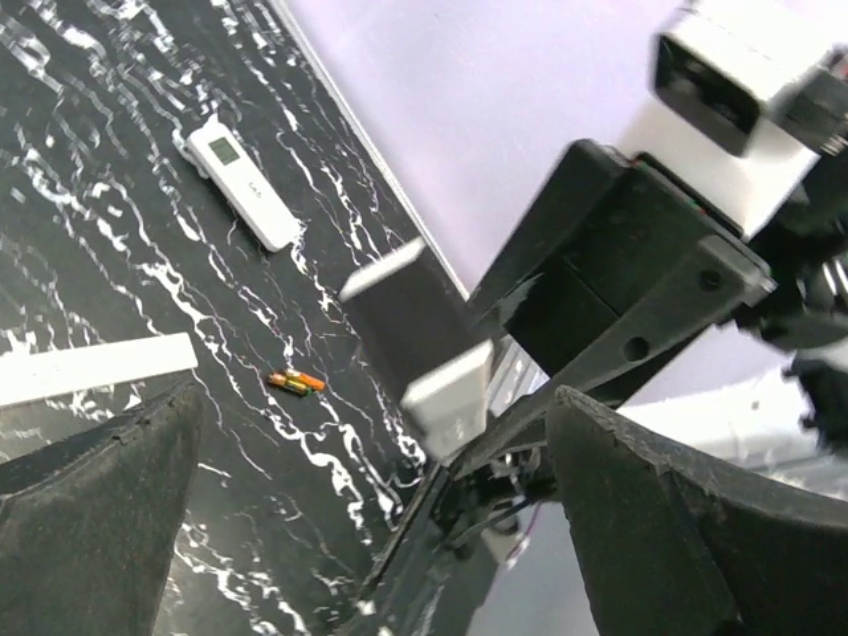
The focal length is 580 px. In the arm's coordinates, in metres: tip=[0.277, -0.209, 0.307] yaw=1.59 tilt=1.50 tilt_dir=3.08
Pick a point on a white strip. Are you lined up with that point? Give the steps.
White strip: at (19, 378)
Spot straight below the gripper: (3, 556)
Error right in the image ≈ -0.026 m, after correcting for the viewing angle (in raw pixels, the point is right of the landing spot)
Error up in the image ≈ 0.101 m
Image right, in the arm's axes = (cos(yaw), sin(yaw)) = (cos(1.59), sin(1.59)) = (-0.019, 1.000)
Image up, in the arm's axes = (-sin(yaw), cos(yaw)) = (-1.000, -0.019)
Move = error right · image right + error up · image up = -0.026 · (-0.019, 1.000) + 0.101 · (-1.000, -0.019) = (-0.101, -0.028) m
New position = tip + move = (0.277, -0.209) + (-0.101, -0.028) = (0.176, -0.237) m
Distance to move = √((-0.101)² + (-0.028)²) = 0.105 m
Lined up (within 0.02 m)? 0.105 ≥ 0.02, so no
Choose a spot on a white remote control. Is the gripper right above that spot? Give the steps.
White remote control: at (215, 153)
Spot straight below the gripper: (3, 556)
Error right in the image ≈ 0.053 m
Error up in the image ≈ 0.360 m
Image right, in the arm's axes = (cos(yaw), sin(yaw)) = (cos(1.59), sin(1.59)) = (-0.019, 1.000)
Image up, in the arm's axes = (-sin(yaw), cos(yaw)) = (-1.000, -0.019)
Move = error right · image right + error up · image up = 0.053 · (-0.019, 1.000) + 0.360 · (-1.000, -0.019) = (-0.361, 0.046) m
New position = tip + move = (0.277, -0.209) + (-0.361, 0.046) = (-0.084, -0.163) m
Distance to move = √((-0.361)² + 0.046²) = 0.364 m
Lined up (within 0.02 m)? 0.364 ≥ 0.02, so no
